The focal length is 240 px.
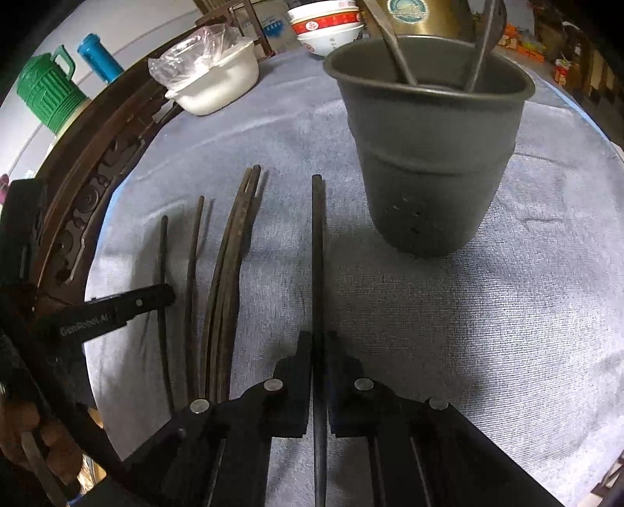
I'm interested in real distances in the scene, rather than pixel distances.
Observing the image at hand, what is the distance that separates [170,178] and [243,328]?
0.25 metres

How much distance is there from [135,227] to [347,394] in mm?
316

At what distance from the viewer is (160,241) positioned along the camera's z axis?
20.3 centimetres

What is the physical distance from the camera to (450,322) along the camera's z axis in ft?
0.34

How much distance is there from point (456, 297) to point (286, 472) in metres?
0.13

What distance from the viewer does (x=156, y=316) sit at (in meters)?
0.17

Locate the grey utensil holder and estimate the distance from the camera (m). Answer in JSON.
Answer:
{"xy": [429, 155], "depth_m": 0.054}

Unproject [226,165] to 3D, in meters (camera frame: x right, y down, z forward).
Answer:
(-0.092, -0.113, 0.216)

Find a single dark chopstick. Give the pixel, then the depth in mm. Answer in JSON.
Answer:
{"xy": [318, 249], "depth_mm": 139}

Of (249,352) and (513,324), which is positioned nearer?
(513,324)

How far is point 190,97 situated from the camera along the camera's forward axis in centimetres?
26.9

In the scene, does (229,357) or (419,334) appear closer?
(419,334)

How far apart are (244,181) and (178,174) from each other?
0.15 metres

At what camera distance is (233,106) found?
0.29m

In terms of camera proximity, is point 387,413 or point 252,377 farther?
point 252,377

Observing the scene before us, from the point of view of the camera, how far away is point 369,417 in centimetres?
6.3

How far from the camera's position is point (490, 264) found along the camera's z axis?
10.5 cm

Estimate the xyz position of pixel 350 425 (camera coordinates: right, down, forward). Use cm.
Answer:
(1.0, 4.6, 6.2)

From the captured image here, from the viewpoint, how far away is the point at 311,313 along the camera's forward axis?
12.9cm
